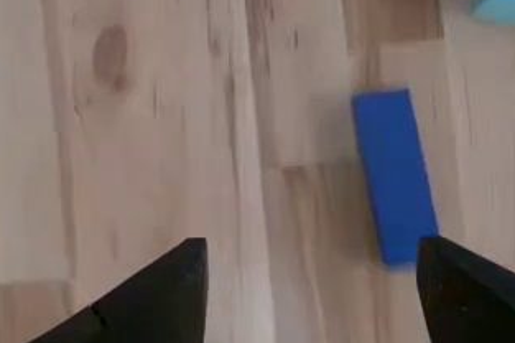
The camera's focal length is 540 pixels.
- the blue block at 384,117 est. width: 2.4 cm.
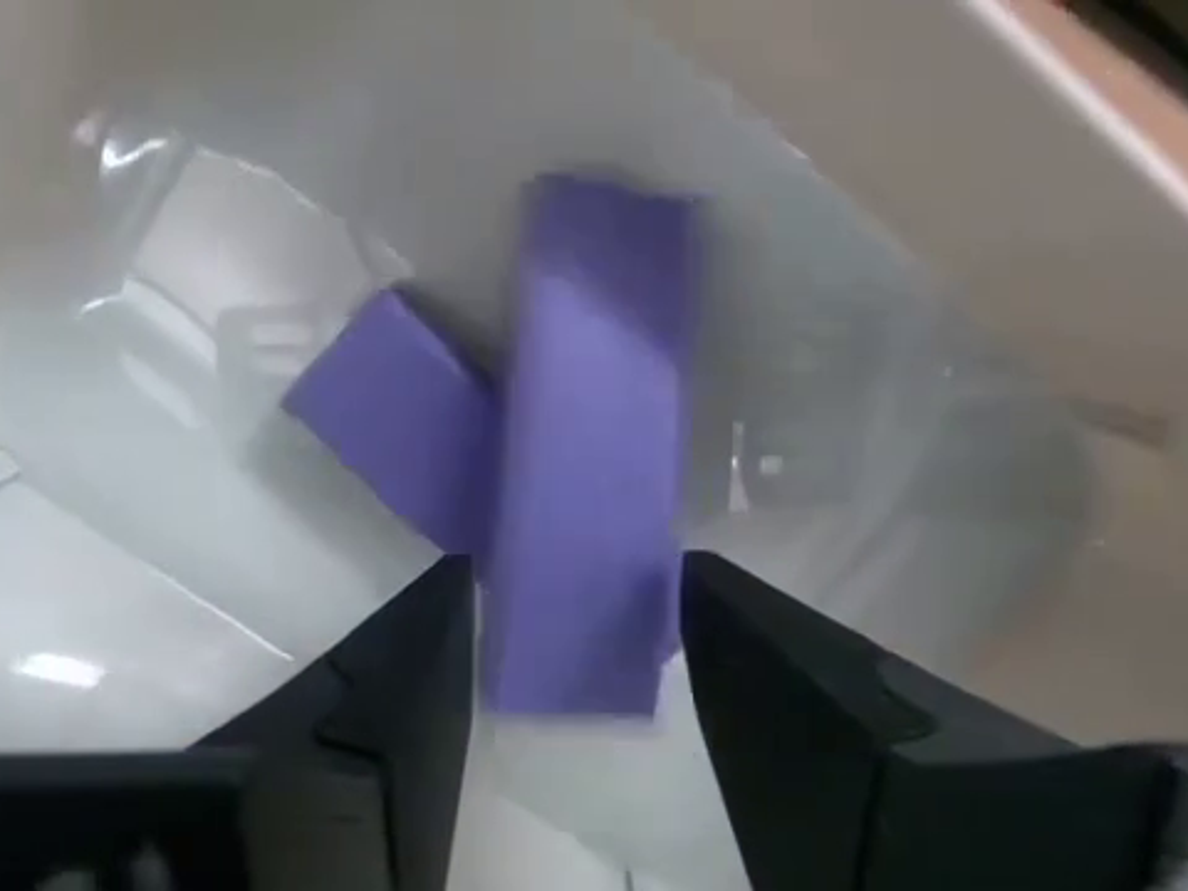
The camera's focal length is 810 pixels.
- the purple block at 585,553 est. width: 2.5 cm.
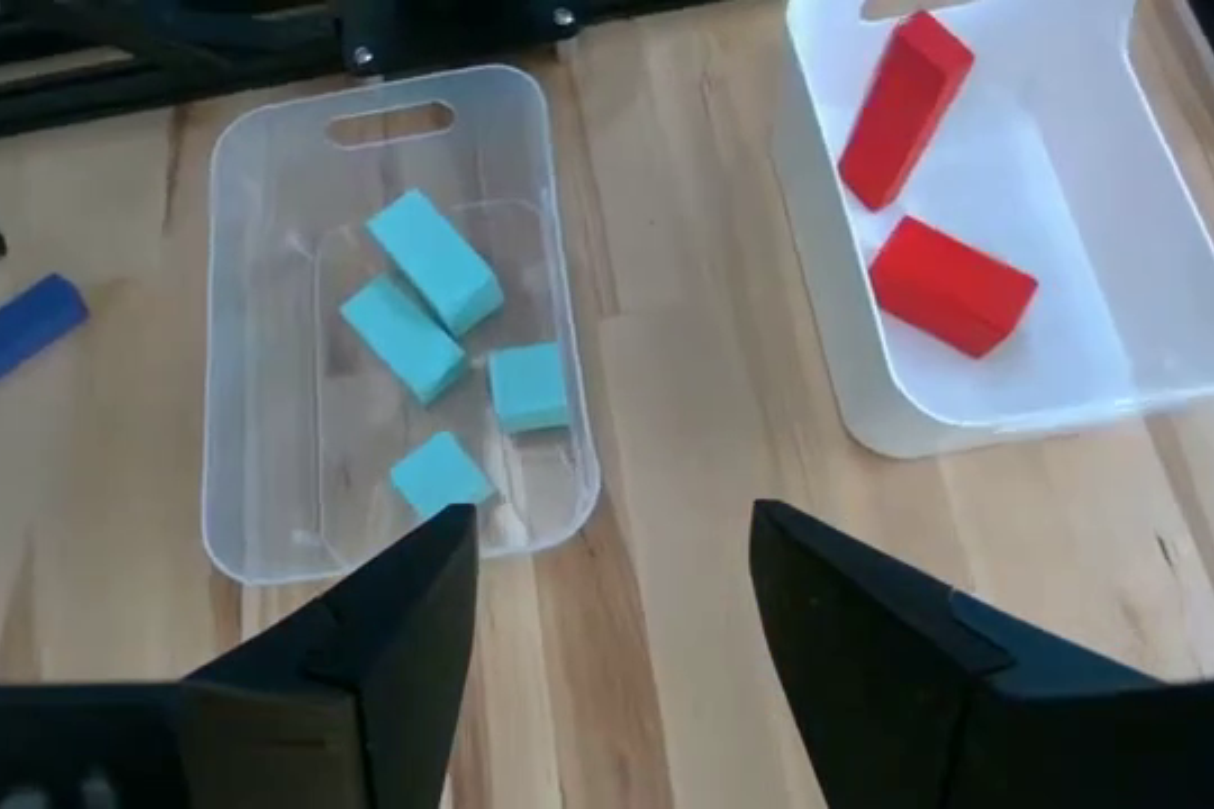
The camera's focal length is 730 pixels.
- the teal cube at 527,369 est. width: 3.1 cm.
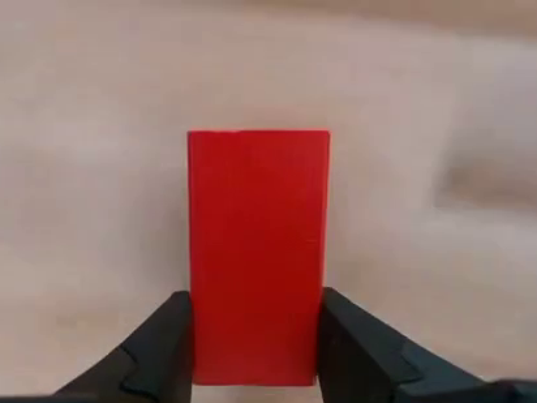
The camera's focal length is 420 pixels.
- the red bar block est. width: 2.9 cm.
